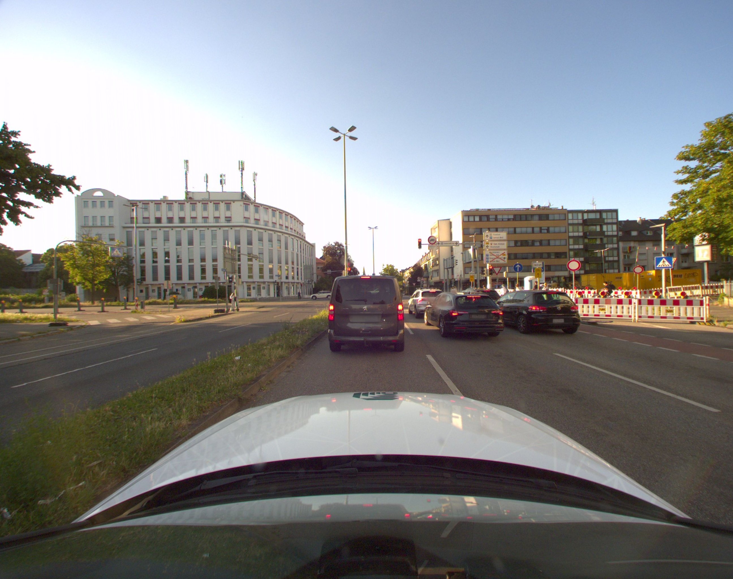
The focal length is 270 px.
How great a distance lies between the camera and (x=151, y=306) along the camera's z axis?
3671cm

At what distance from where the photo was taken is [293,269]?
69.7 metres

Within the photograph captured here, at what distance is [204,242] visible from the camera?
5765cm

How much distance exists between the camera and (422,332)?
961 centimetres

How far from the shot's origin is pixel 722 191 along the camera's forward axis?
13.1 metres

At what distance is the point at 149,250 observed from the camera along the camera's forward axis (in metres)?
56.7

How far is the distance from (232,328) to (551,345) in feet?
38.8

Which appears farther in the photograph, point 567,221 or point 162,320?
point 567,221

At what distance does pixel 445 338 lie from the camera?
8.49 meters

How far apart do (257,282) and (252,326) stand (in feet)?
175

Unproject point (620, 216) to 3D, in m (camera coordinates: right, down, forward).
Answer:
(55.55, -15.64, 61.22)

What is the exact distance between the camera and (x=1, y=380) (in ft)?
17.8

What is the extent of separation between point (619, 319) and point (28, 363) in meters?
20.8

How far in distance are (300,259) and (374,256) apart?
25537mm

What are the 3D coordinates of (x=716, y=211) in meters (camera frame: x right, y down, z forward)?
(17.86, -3.94, 14.22)

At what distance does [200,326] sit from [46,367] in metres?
8.05

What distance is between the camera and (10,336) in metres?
12.7

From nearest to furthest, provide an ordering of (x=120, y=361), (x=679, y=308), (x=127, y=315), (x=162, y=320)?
(x=120, y=361) < (x=679, y=308) < (x=162, y=320) < (x=127, y=315)

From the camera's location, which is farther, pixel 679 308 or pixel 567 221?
pixel 567 221

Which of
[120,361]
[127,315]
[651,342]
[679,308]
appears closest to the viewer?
[120,361]

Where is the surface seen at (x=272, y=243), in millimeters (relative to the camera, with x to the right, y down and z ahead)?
(-22892, -10104, 63284)

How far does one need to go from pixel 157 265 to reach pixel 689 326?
7327 centimetres

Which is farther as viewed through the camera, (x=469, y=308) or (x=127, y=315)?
(x=127, y=315)
